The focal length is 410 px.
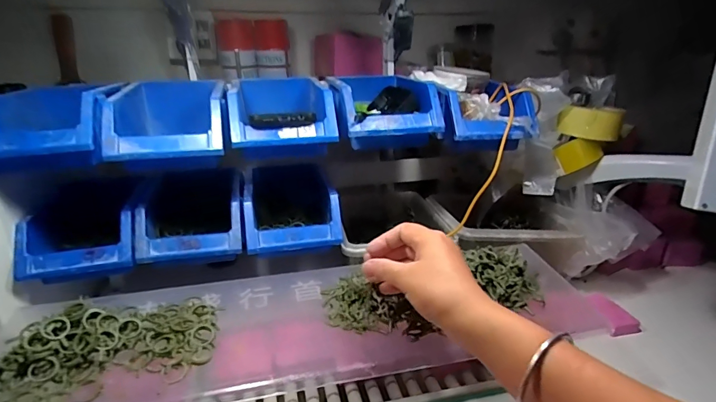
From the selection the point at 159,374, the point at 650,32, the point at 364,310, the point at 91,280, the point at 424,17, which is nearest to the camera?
the point at 159,374

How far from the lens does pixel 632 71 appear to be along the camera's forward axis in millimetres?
1141

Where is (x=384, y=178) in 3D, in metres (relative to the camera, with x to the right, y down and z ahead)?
(0.045, -0.038, 0.693)

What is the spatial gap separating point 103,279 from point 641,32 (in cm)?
134.8

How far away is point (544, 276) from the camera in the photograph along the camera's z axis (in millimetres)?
519

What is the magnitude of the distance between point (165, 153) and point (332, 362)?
29.8cm

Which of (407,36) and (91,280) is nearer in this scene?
(407,36)

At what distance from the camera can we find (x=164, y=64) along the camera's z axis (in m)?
0.784

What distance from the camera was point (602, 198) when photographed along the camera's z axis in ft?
2.089

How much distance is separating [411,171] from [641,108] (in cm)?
87.3

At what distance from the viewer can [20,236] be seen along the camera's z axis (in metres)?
0.461

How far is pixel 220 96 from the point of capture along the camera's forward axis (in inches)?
18.76

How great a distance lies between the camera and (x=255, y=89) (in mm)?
586

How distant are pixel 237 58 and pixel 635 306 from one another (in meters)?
0.856

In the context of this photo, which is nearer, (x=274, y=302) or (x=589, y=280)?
(x=274, y=302)

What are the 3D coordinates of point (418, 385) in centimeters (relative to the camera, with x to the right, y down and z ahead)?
(7.1, 21.5, 47.7)

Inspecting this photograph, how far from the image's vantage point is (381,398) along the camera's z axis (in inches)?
18.19

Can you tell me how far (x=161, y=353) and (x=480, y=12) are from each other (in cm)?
85.4

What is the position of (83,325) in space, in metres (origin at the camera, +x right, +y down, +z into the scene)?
(-0.251, 0.114, 0.374)

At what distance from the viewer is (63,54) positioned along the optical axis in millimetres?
730

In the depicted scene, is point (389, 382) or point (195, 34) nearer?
point (389, 382)

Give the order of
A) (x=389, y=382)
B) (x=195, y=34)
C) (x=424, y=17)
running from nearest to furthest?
(x=389, y=382) < (x=195, y=34) < (x=424, y=17)

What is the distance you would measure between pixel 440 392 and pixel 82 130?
0.476 metres
